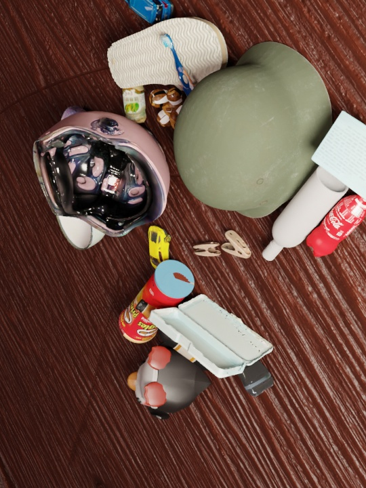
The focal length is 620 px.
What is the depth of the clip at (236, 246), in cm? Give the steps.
Opposite edges: (222, 243), (250, 256)
Real span parallel to the image plane: about 5.3 cm
Apparent span = sqrt((250 - 222)^2 + (256 - 243)^2) = 31 px
Depth = focal length * real span / apparent span = 620 * 5.3 / 31 = 106.0 cm
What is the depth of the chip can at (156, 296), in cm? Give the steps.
Opposite edges: (185, 265), (128, 340)
Real span parallel to the image plane: about 19.2 cm
Apparent span = sqrt((185 - 128)^2 + (340 - 265)^2) = 94 px
Depth = focal length * real span / apparent span = 620 * 19.2 / 94 = 126.6 cm
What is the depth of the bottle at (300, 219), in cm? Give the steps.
Opposite edges: (334, 177), (266, 260)
Real span parallel to the image plane: about 16.0 cm
Apparent span = sqrt((334 - 266)^2 + (260 - 177)^2) = 107 px
Depth = focal length * real span / apparent span = 620 * 16.0 / 107 = 92.7 cm
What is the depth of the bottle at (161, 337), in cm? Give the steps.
Opposite edges: (145, 309), (192, 362)
Real span parallel to the image plane: about 13.5 cm
Apparent span = sqrt((192 - 145)^2 + (362 - 309)^2) = 71 px
Depth = focal length * real span / apparent span = 620 * 13.5 / 71 = 117.9 cm
